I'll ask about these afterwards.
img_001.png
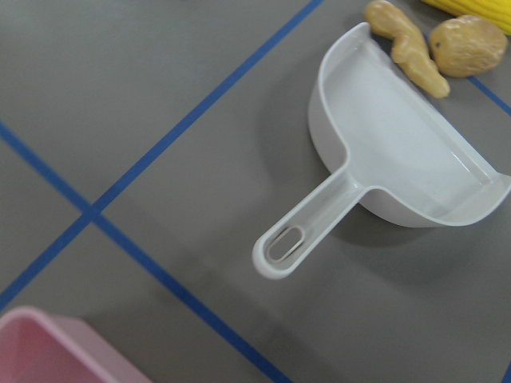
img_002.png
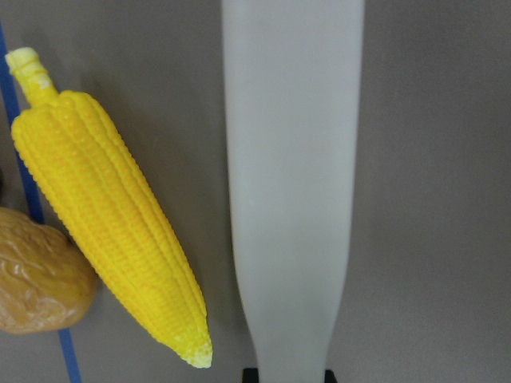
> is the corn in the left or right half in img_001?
Right
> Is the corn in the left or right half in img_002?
Left
